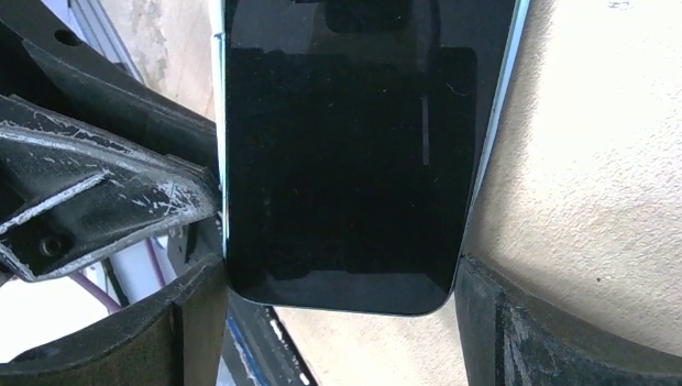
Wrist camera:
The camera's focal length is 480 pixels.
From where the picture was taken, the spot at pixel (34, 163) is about 6.0 in away.
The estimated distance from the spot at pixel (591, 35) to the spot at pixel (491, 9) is 0.9 in.
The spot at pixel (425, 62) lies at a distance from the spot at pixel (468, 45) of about 0.4 in.
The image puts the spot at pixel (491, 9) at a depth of 4.5 in.
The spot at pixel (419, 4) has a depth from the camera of 4.6 in.
